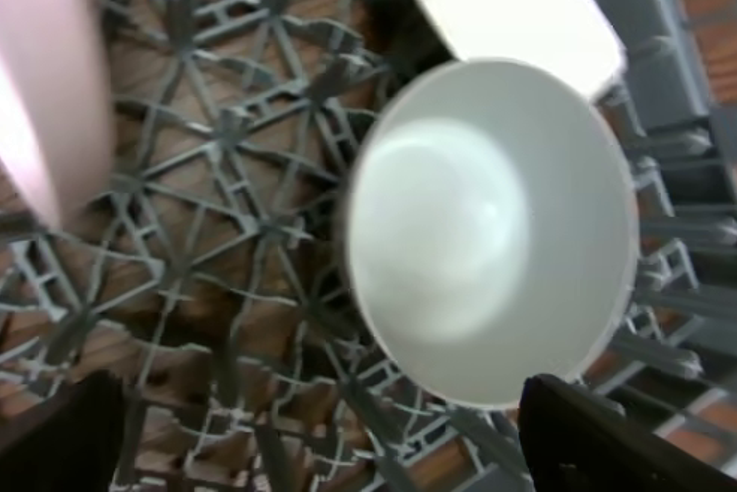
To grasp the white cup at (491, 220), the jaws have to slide right.
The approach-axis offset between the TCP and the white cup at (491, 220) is 14cm.
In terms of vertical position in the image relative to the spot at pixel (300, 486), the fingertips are further up.
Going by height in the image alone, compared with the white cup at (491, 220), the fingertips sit lower.
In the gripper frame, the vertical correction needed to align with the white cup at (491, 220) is 3cm down.
